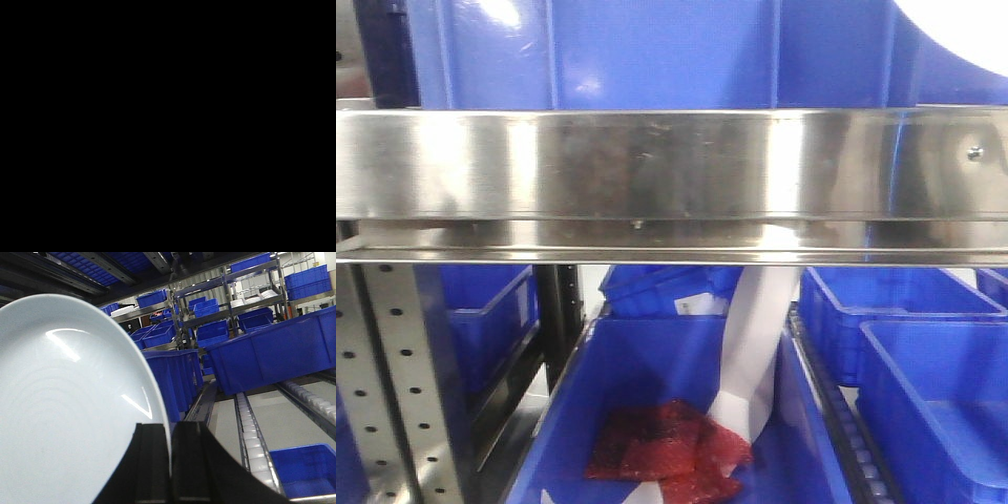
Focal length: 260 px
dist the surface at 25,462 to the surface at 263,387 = 78 cm
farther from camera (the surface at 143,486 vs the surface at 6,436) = the surface at 6,436
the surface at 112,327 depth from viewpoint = 15 cm
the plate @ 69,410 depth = 16 cm
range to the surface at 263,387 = 84 cm
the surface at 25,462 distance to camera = 17 cm
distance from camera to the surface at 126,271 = 102 cm
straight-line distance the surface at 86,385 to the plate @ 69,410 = 2 cm
